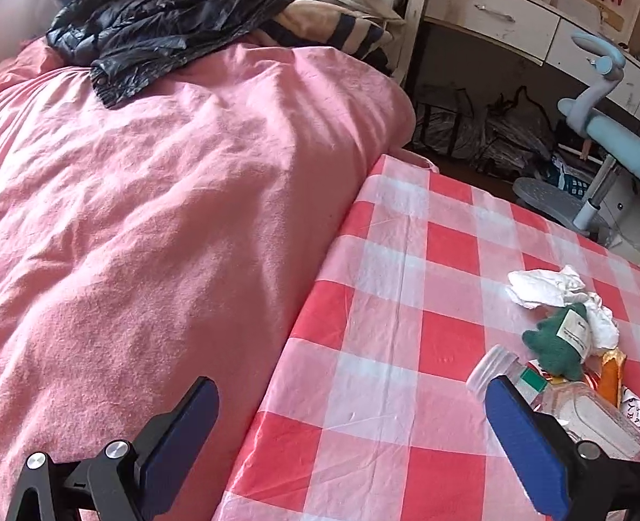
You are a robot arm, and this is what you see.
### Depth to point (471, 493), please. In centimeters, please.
15.5

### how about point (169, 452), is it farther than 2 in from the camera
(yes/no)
Yes.

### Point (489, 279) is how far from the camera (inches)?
11.1

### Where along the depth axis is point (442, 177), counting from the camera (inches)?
15.0

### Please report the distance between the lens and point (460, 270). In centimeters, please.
28.4

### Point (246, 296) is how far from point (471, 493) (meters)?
0.198

